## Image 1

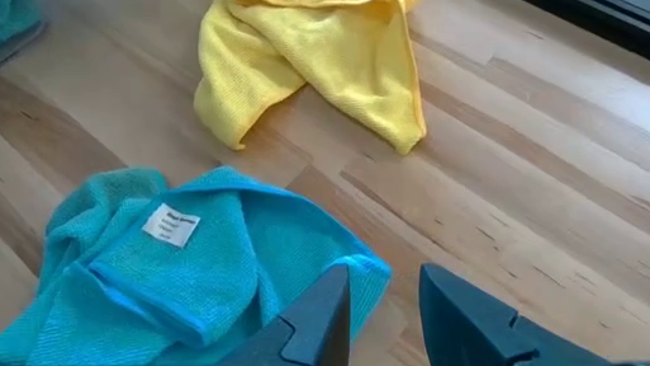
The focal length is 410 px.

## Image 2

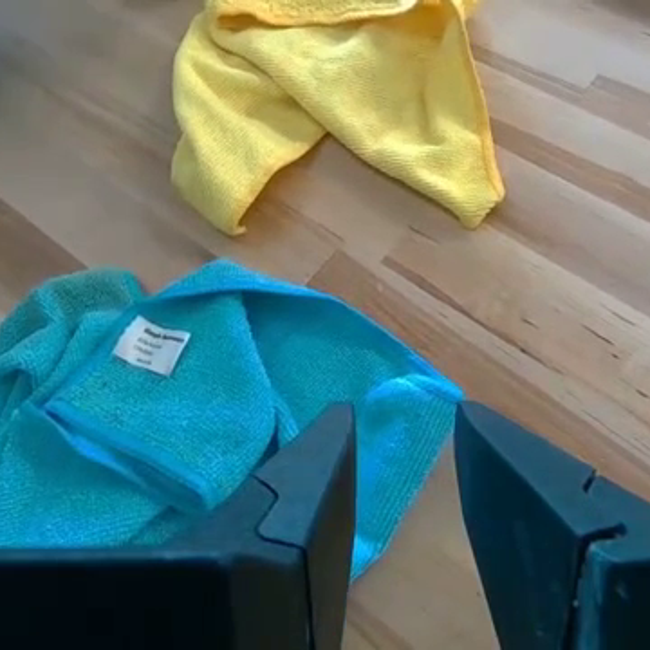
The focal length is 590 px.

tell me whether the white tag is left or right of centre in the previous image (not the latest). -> left
